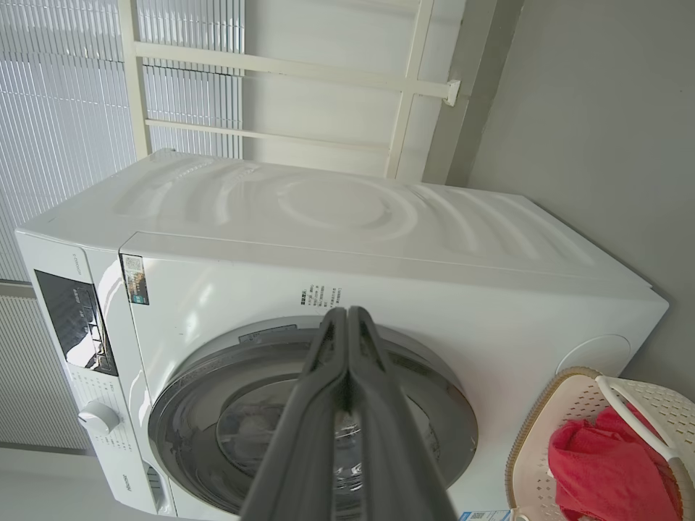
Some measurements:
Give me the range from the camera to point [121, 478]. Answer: 0.591 meters
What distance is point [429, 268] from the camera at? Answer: 0.451 meters
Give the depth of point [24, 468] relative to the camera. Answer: 1.981 meters
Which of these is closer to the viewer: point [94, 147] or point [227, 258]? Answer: Point [227, 258]
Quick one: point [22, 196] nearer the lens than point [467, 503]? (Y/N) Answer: N
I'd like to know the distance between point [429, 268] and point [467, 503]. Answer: 0.528 meters
